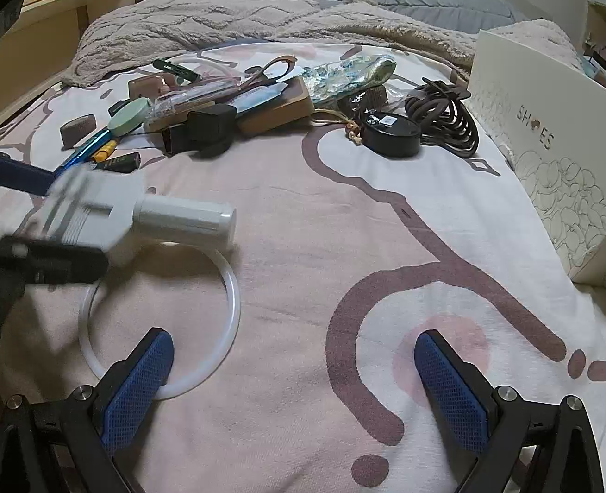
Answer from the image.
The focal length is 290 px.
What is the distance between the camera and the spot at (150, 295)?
109 mm.
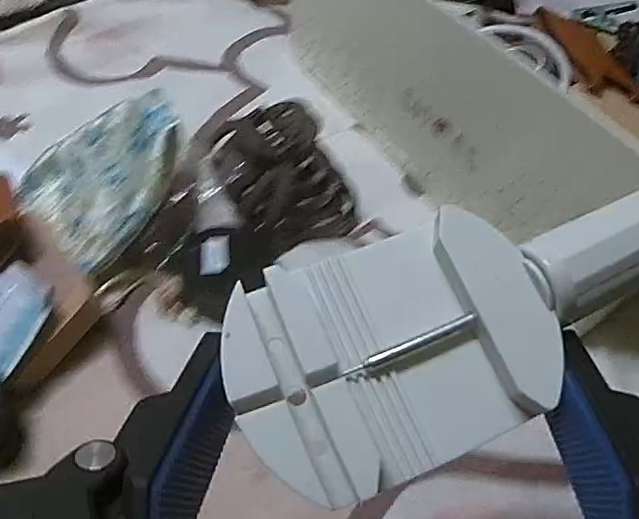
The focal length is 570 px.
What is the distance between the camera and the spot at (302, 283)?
107 mm.
